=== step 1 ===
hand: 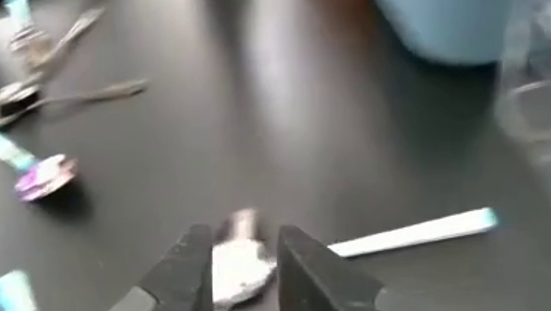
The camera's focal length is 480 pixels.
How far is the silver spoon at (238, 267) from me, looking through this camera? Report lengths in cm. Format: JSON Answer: {"estimate_cm": 28}
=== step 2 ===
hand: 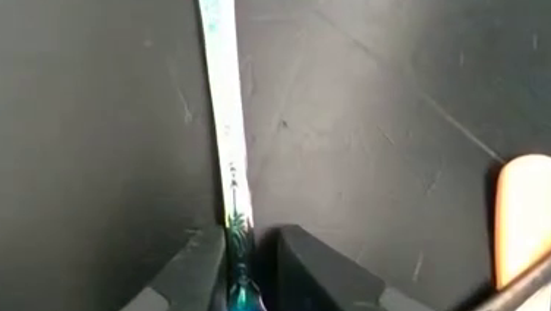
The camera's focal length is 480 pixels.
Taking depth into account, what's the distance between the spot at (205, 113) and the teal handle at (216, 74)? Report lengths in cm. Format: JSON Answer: {"estimate_cm": 1}
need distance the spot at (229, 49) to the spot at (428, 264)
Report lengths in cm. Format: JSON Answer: {"estimate_cm": 7}
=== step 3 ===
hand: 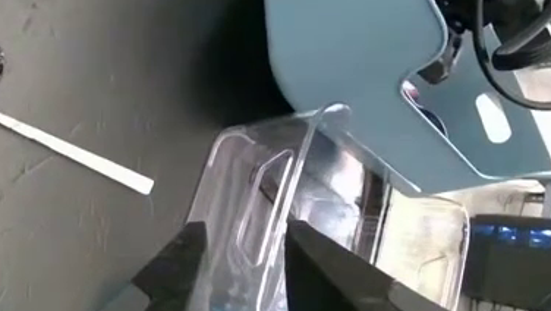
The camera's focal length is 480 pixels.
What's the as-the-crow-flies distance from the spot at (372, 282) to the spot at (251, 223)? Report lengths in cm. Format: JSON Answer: {"estimate_cm": 26}
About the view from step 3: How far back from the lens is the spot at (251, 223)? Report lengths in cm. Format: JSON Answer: {"estimate_cm": 33}
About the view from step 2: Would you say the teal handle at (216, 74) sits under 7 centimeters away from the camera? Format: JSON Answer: {"estimate": false}
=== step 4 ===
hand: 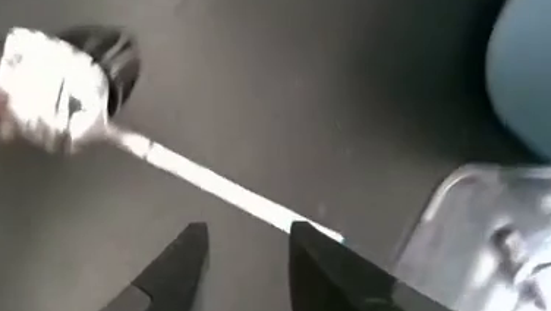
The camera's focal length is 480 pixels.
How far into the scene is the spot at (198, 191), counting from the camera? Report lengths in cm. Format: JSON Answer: {"estimate_cm": 21}
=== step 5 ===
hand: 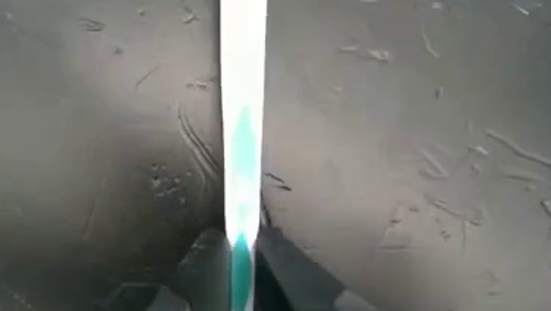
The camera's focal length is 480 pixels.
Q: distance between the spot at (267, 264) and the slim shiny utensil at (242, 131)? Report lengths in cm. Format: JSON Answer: {"estimate_cm": 3}
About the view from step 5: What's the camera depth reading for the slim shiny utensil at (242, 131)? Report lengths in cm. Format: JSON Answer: {"estimate_cm": 11}
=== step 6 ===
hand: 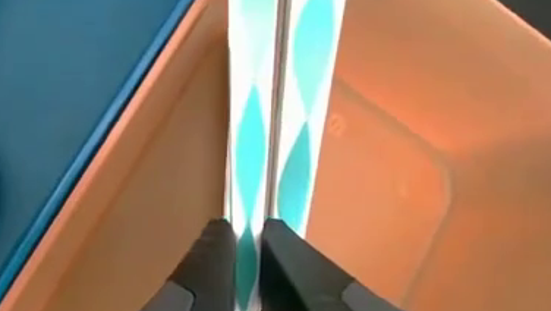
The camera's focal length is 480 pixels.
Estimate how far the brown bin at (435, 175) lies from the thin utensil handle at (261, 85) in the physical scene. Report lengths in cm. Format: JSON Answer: {"estimate_cm": 11}
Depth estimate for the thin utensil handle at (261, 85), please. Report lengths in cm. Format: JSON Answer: {"estimate_cm": 11}
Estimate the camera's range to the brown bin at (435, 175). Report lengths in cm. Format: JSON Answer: {"estimate_cm": 19}
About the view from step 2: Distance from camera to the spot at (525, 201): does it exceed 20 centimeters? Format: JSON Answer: {"estimate": false}
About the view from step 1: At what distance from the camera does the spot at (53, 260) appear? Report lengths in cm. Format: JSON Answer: {"estimate_cm": 31}
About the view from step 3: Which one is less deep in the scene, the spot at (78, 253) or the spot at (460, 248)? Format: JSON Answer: {"estimate": "spot at (78, 253)"}
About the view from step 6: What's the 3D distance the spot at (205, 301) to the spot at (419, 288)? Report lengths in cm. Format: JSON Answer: {"estimate_cm": 13}
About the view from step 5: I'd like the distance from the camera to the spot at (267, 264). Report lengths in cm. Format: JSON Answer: {"estimate_cm": 8}
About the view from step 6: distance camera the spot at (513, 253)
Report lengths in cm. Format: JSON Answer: {"estimate_cm": 16}
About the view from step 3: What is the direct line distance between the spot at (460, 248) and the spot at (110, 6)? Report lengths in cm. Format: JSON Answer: {"estimate_cm": 39}
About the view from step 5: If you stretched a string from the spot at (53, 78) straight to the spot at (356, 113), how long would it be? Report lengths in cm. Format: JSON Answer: {"estimate_cm": 7}
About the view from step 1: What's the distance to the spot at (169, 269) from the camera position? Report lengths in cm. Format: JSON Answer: {"estimate_cm": 8}
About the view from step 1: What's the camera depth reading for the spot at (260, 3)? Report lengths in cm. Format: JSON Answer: {"estimate_cm": 48}
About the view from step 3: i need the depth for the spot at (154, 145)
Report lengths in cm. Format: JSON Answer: {"estimate_cm": 34}
